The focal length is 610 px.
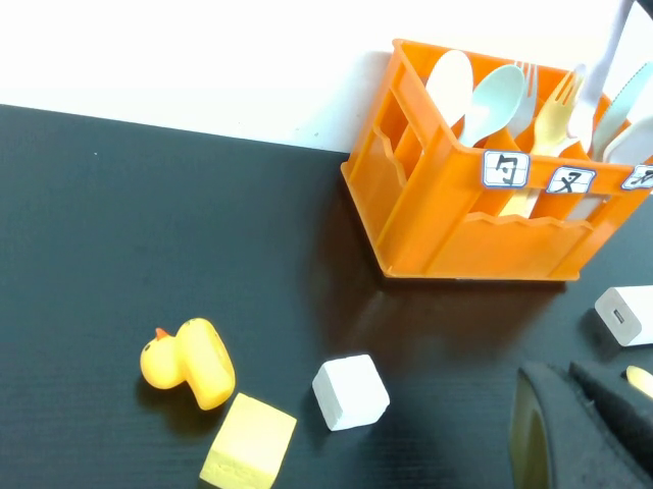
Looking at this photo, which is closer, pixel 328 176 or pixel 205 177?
pixel 205 177

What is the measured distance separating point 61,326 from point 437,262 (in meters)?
0.276

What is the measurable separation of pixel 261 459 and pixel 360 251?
0.763 ft

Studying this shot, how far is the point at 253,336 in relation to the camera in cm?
41.4

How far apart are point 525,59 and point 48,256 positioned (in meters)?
0.441

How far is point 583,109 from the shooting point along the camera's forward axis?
0.482 m

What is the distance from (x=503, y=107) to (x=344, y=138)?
0.178 metres

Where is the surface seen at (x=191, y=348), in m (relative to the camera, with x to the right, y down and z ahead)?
(-0.073, 0.053, 0.345)

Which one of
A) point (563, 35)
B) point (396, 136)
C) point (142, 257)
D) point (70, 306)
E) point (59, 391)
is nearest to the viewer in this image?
point (59, 391)

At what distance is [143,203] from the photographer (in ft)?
1.534

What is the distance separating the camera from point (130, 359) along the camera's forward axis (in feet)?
1.221

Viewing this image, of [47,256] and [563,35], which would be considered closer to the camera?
[47,256]

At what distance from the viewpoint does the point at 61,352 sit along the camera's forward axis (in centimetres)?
36.1

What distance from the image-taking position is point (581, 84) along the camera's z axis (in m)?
0.473

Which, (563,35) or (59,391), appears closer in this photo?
(59,391)

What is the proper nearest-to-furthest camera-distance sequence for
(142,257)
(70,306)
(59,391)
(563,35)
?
(59,391)
(70,306)
(142,257)
(563,35)

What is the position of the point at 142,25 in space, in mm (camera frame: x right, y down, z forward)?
(-136, -172, 470)

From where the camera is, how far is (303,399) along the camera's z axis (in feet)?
1.286

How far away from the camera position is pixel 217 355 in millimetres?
350

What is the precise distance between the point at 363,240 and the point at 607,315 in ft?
0.734

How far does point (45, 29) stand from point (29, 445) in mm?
301

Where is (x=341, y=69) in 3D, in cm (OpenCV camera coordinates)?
(1.6, -16.0, 53.6)

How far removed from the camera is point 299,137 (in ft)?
1.908
